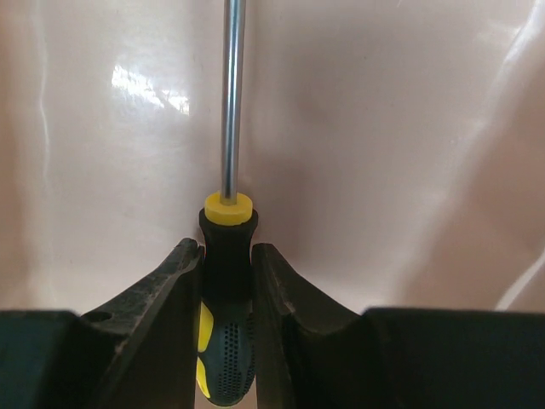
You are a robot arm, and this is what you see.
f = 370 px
The spot at (x=180, y=215) lies at a distance from the screwdriver at (x=227, y=211) of about 0.030 m.
The depth at the screwdriver at (x=227, y=211) is 0.128 m.
The distance between the camera and the spot at (x=358, y=89) comes out to 0.125 m.
The depth at the spot at (x=459, y=28) is 0.117 m.
Of the spot at (x=1, y=20) and the spot at (x=68, y=124), the camera is closer to the spot at (x=1, y=20).
